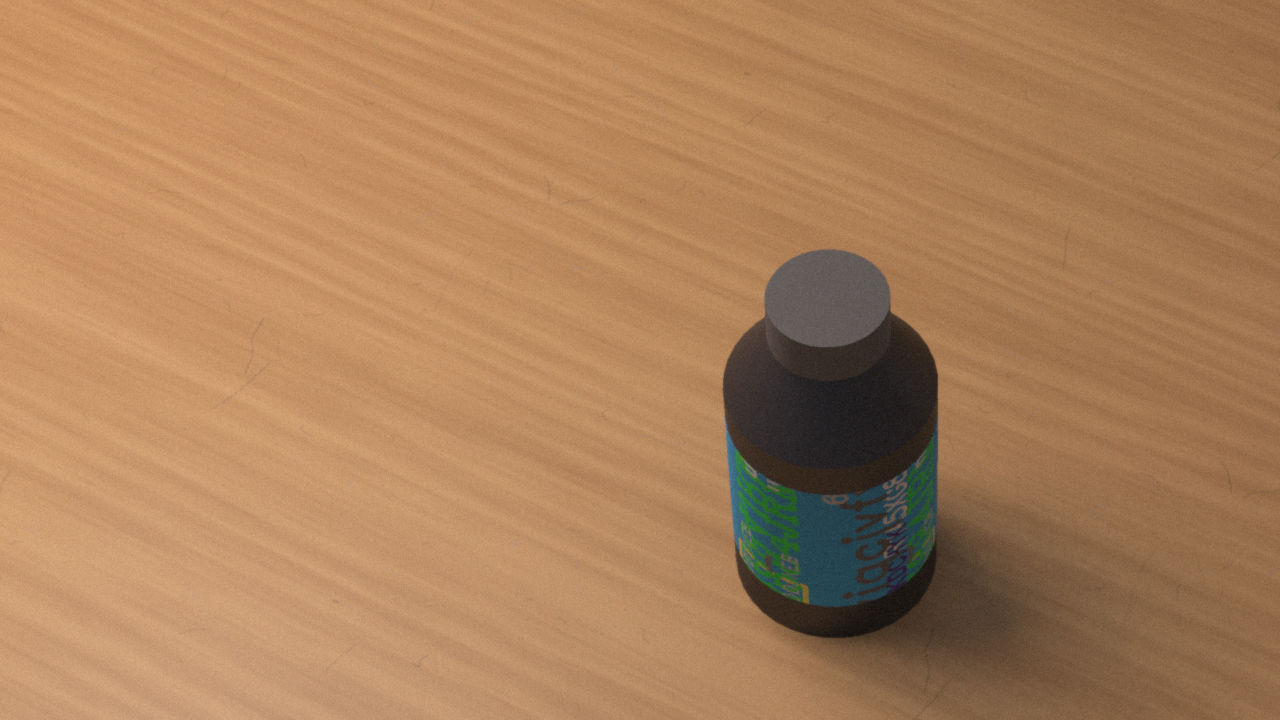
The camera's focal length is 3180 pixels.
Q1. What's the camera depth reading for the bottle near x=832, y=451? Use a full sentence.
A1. The scene depth at the bottle near x=832, y=451 is 76.4 cm.

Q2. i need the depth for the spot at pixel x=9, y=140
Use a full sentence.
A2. Looking through the camera, the spot at pixel x=9, y=140 is about 95.2 cm away.

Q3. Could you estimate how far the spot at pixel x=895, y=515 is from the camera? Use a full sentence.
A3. The camera sees the spot at pixel x=895, y=515 at a depth of 78.8 cm.

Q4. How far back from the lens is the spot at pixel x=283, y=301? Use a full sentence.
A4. From where the picture was taken, the spot at pixel x=283, y=301 is about 90.6 cm away.

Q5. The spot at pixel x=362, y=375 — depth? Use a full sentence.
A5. The spot at pixel x=362, y=375 sits 88.8 cm from the camera.

